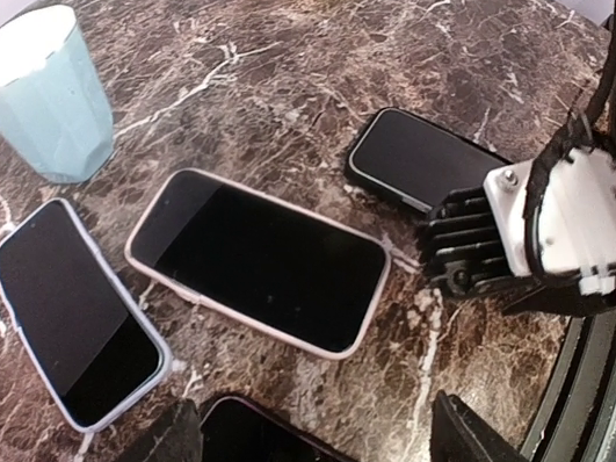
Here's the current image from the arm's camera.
In this image, the white case located at 166,355 sits on the gripper's left.
The approach depth from the fingertips to the white case located at 166,355 is about 3 inches.
To be level with the black phone case located at 369,185, the gripper must still advance 7 inches.
